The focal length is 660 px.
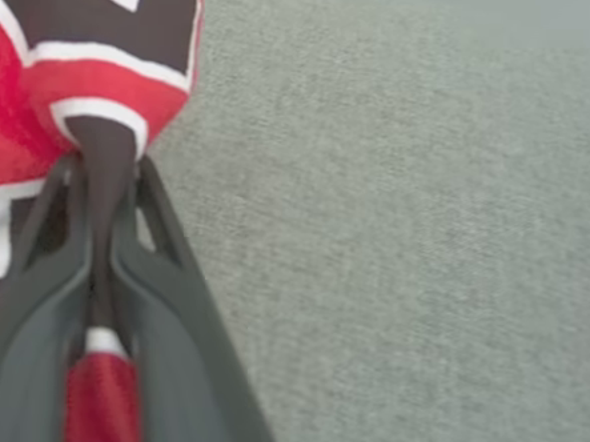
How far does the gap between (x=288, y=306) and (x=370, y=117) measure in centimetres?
8.7

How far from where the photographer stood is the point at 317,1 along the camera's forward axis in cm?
28.9

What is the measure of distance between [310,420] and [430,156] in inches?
4.19

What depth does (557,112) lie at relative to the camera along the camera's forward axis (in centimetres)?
28.5

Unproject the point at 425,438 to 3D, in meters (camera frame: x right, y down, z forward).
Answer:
(0.029, 0.051, 0.183)

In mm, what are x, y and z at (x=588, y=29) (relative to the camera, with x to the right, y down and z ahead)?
(258, -176, 683)

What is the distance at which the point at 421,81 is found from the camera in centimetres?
27.0

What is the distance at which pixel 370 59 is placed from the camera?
27.1cm

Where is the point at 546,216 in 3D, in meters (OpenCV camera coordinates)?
(0.076, -0.003, 0.245)

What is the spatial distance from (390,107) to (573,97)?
0.281 ft

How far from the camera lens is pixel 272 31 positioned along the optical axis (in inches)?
10.30

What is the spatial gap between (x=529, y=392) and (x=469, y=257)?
3.9 cm

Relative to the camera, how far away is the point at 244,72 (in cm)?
23.9

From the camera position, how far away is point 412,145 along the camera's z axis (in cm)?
24.4

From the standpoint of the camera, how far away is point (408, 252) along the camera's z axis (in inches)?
8.45

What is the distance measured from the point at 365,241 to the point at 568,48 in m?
0.180

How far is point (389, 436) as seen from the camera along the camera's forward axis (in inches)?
7.07
